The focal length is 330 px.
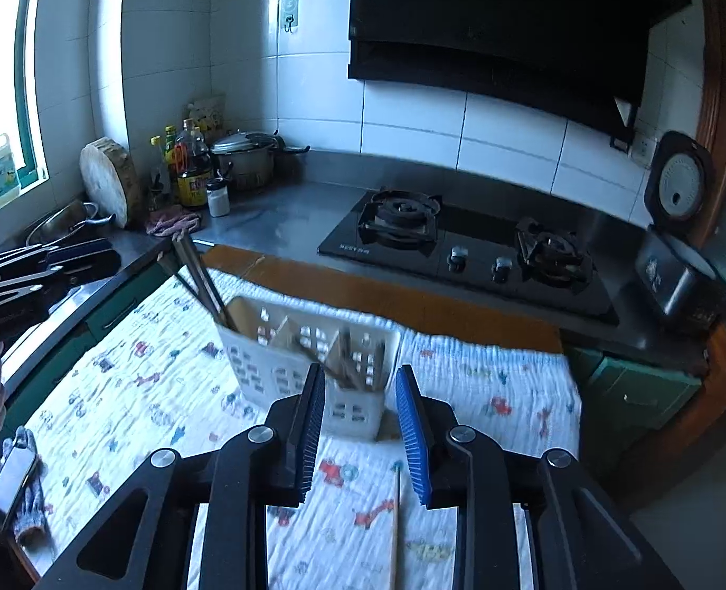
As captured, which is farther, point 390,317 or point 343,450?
point 390,317

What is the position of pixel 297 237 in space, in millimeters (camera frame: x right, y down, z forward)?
(-162, -141, 789)

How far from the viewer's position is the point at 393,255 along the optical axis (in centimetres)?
74.8

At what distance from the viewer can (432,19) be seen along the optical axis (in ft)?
2.080

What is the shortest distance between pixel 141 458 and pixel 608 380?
2.921 feet

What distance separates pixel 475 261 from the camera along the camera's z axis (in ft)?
2.477

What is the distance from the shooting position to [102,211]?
79.5 centimetres

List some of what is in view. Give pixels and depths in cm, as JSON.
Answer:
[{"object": "printed cloth", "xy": [136, 386], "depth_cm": 39.0}]

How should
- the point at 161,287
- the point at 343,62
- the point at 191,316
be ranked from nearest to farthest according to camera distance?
the point at 191,316, the point at 161,287, the point at 343,62

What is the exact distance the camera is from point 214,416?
378 mm

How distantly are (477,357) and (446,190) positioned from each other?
68.3cm

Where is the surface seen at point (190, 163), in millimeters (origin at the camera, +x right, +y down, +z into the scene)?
(-526, -402, 836)

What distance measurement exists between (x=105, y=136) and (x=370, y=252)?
1.041 metres

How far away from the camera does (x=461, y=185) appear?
975 millimetres

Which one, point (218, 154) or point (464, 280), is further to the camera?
point (218, 154)

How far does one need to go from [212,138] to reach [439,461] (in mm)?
1317

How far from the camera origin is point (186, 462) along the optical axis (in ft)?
0.216

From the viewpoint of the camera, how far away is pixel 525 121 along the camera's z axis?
31.65 inches
